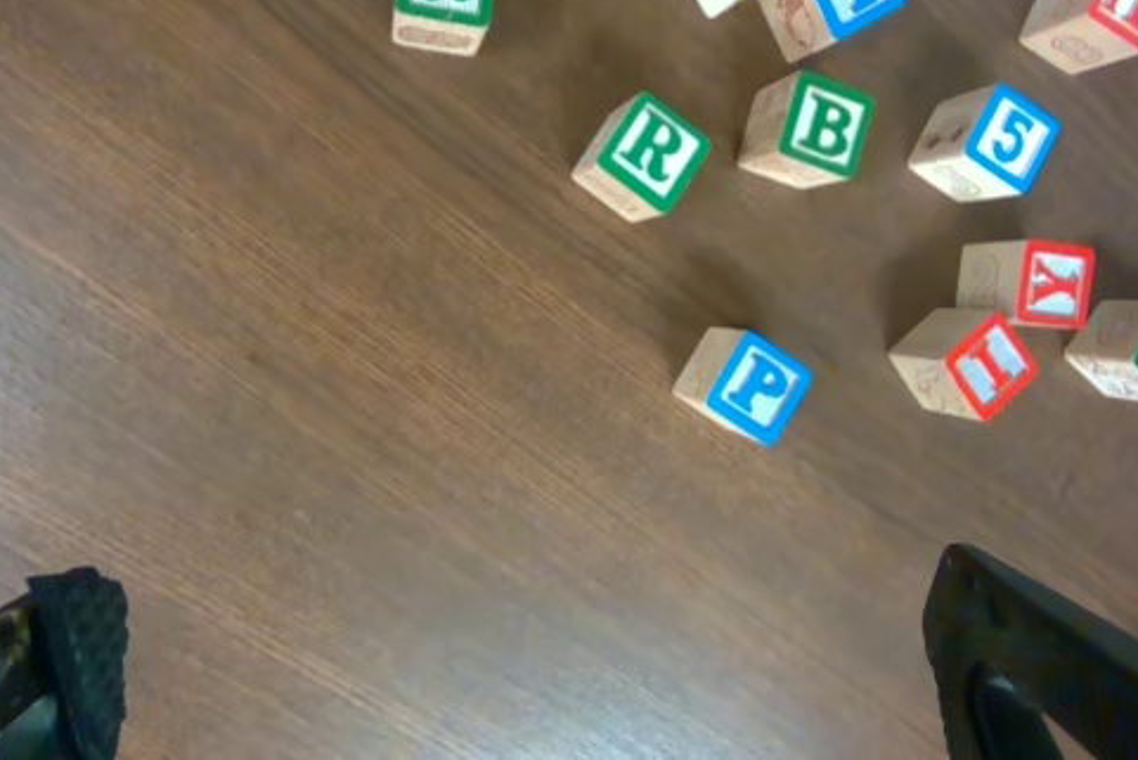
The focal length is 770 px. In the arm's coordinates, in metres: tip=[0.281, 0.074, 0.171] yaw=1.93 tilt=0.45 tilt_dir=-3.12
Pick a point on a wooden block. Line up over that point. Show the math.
Wooden block: at (1103, 3)
Where the gripper would land: (418, 412)
Offset right in the image ≈ 0.245 m
Offset up in the image ≈ 0.152 m
Image right, in the arm's axes = (cos(yaw), sin(yaw)) = (cos(1.93), sin(1.93)) = (-0.352, 0.936)
Image up, in the arm's axes = (-sin(yaw), cos(yaw)) = (-0.936, -0.352)
Move = offset right × image right + offset up × image up = 0.245 × (-0.352, 0.936) + 0.152 × (-0.936, -0.352) = (-0.229, 0.176) m
Target = tip + move = (0.281, 0.074) + (-0.229, 0.176) = (0.052, 0.250) m
Distance to move = √((-0.229)² + 0.176²) = 0.289 m
Lined up to begin with (within 0.02 m)? 0.289 ≥ 0.02, so no
